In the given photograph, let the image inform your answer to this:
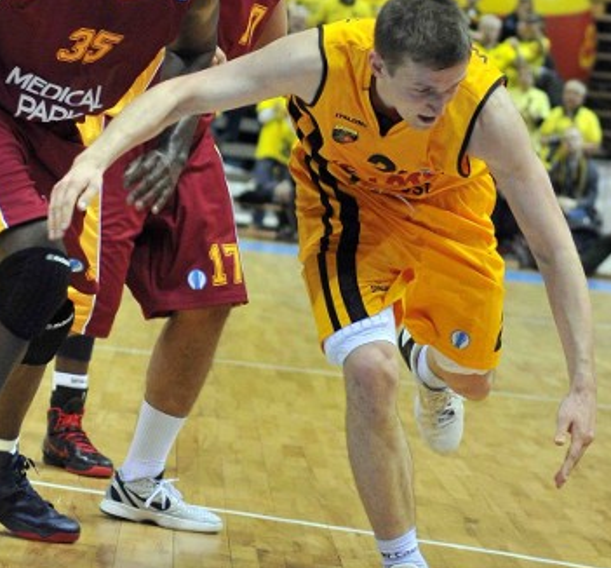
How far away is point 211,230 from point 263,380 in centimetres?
325

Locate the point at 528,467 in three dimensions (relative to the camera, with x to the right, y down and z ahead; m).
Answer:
(0.88, 0.73, 6.66)

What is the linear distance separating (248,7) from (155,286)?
3.16 feet

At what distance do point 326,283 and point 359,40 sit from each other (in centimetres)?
69

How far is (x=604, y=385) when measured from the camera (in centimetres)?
941

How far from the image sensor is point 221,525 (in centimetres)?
513

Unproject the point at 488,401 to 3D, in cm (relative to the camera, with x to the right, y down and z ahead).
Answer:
(91, 59, 840)

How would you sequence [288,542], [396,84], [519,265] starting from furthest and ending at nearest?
[519,265]
[288,542]
[396,84]

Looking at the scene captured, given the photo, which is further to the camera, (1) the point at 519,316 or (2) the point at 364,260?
(1) the point at 519,316

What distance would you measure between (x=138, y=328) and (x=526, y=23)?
8.96 meters

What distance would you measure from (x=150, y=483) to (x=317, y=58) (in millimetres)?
1514

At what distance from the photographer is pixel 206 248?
5150 millimetres

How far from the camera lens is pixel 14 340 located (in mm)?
4080

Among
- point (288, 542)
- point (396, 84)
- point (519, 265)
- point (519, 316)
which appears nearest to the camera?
point (396, 84)

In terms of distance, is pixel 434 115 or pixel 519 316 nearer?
pixel 434 115

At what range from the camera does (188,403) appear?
16.9 ft

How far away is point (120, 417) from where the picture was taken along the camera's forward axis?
6828 mm

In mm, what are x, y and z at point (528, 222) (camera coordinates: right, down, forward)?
(558, -155, 4184)

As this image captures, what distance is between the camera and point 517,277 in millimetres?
16181

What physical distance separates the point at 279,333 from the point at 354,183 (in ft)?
18.7

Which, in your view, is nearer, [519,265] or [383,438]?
[383,438]

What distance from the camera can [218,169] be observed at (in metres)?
5.30

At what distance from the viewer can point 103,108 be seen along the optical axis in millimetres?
4599
